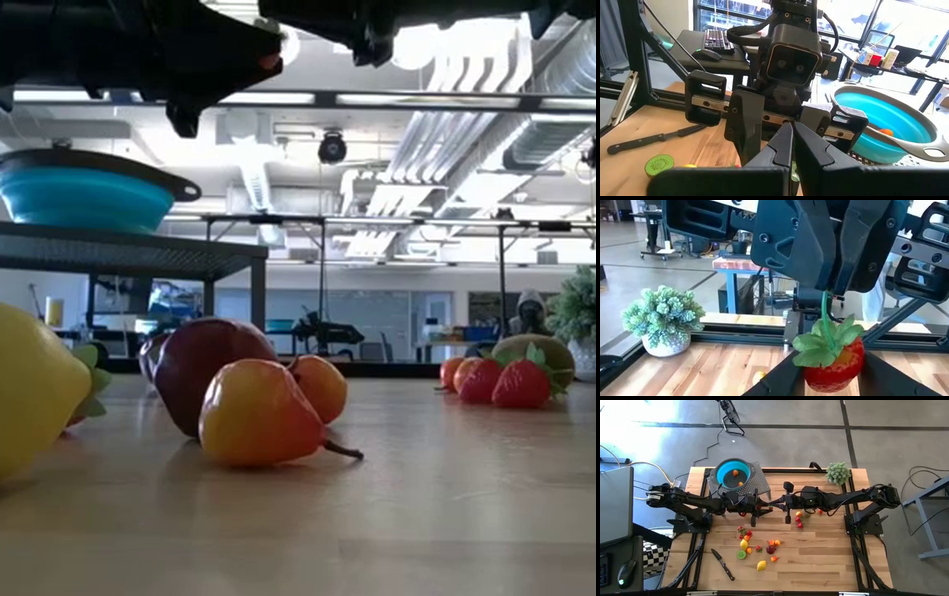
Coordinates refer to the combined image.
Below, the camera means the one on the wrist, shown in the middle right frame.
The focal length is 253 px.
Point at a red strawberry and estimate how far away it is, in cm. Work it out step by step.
Position in the image: (833, 367)
Edge pixels: (813, 327), (853, 379)
Apparent size = √((853 - 813)² + (379 - 327)²) = 66 px
Physical size ≈ 2.7 cm
Depth = focal length · physical size / apparent size = 253 · 2.7 / 66 = 10.3 cm
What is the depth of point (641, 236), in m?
5.212
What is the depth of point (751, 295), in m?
2.335
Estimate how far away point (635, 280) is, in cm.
399.8
